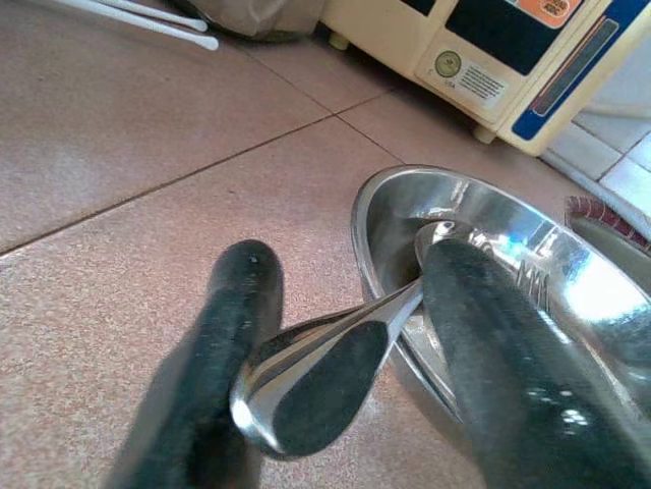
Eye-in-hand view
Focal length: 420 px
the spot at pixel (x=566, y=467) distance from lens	0.053 m
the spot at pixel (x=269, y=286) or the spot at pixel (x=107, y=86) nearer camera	the spot at pixel (x=269, y=286)
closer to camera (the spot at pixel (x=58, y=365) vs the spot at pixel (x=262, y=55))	the spot at pixel (x=58, y=365)
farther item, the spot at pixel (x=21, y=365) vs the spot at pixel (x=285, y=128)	the spot at pixel (x=285, y=128)
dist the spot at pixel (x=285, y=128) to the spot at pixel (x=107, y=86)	0.091 m
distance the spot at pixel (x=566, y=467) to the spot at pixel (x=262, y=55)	0.298 m
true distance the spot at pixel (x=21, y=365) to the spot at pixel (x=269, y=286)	0.066 m
